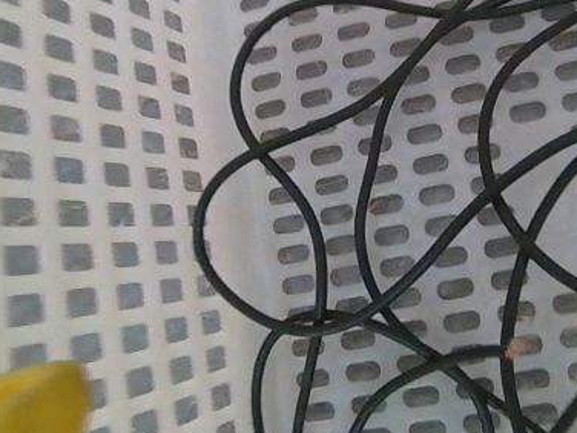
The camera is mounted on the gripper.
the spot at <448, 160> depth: 18cm
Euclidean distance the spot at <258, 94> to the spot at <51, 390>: 13cm
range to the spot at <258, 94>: 20cm
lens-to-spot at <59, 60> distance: 15cm
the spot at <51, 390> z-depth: 9cm
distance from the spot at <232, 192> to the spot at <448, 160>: 7cm
